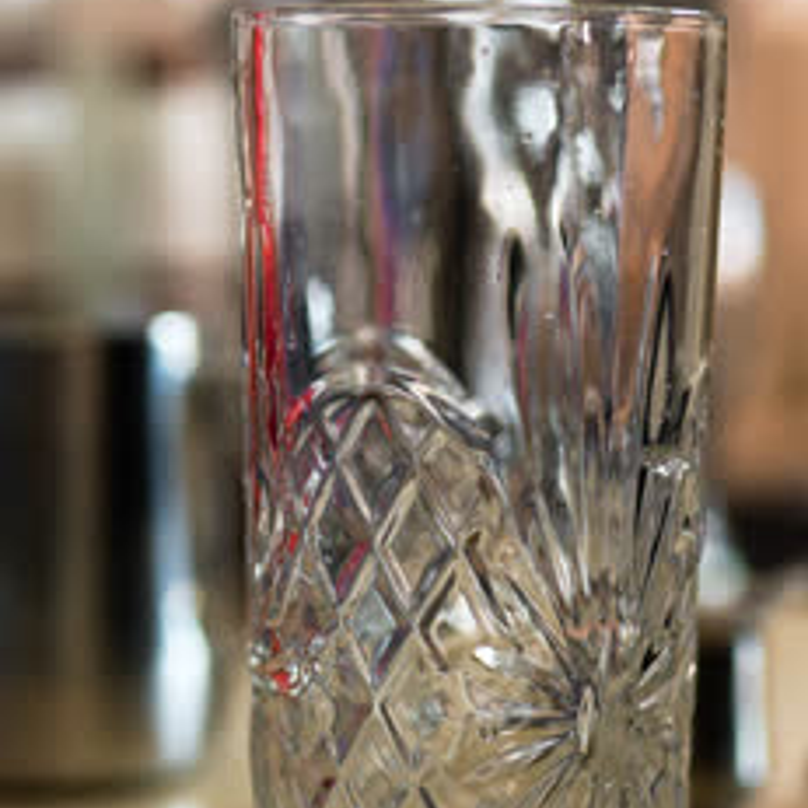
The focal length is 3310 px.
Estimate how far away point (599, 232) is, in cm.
47.1
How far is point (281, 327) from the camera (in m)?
0.49
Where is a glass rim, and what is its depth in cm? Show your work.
Pixel: (477, 15)
Endpoints: (232, 15), (725, 19)
Size in pixels = √((725 − 232)² + (19 − 15)²) = 493 px
Real size ≈ 7.0 cm
Depth = focal length × real size / size in pixels = 3310 × 7.0 / 493 = 47.0 cm
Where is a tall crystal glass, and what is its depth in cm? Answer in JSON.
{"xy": [477, 522], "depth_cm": 48.1}
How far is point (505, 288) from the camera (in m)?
0.47
